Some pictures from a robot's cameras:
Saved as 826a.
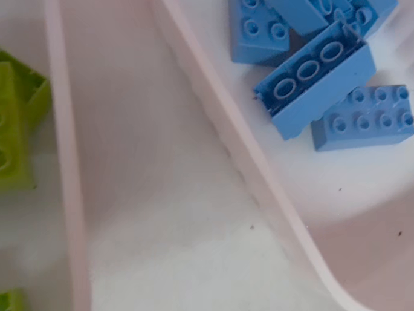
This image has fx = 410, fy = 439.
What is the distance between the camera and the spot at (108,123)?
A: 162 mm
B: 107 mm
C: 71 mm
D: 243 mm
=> D
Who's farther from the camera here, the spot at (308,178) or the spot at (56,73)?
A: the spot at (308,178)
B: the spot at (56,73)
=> A
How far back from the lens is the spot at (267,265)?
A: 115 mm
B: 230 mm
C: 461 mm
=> B
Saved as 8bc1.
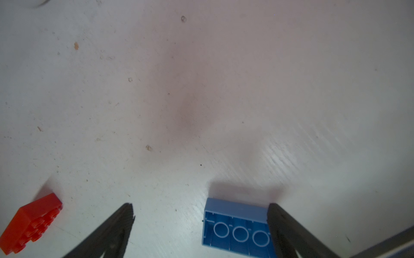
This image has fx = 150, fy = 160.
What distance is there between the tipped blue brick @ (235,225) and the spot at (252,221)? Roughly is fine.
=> 14 mm
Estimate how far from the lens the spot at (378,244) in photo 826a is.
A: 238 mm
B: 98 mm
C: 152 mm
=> A
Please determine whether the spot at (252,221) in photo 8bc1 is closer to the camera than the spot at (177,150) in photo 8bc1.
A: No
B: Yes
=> B
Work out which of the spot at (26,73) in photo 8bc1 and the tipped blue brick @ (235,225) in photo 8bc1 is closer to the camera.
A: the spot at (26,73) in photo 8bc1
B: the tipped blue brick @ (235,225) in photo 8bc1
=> B
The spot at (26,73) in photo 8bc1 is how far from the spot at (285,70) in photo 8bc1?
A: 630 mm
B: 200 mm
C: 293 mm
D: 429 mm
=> C
